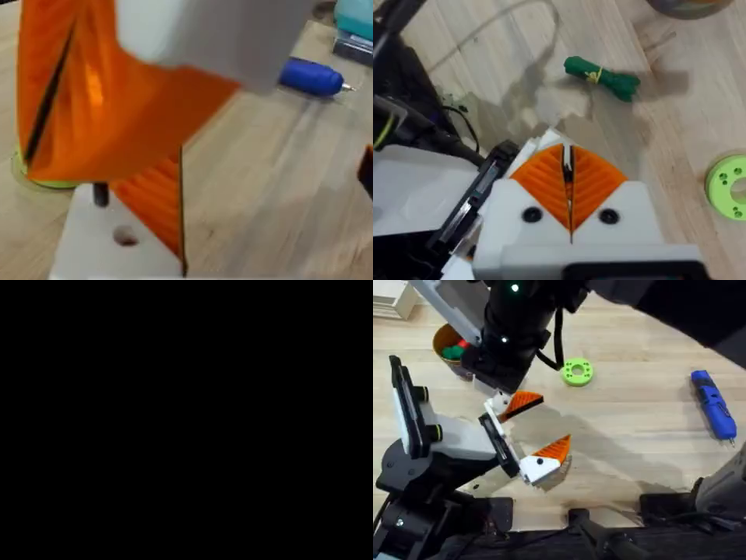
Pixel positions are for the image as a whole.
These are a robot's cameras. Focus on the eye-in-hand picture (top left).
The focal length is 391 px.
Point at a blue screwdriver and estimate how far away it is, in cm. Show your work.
Location: (309, 76)
Endpoints: (312, 94), (322, 65)
Apparent span = √((322 − 312)² + (94 − 65)²) = 31 px
Actual span ≈ 4.7 cm
Depth = focal length × actual span ÷ apparent span = 391 × 4.7 ÷ 31 = 59.3 cm
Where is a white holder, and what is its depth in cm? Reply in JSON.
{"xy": [117, 261], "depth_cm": 11.0}
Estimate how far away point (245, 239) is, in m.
0.365
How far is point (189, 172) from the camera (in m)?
0.424
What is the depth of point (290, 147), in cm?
49.3
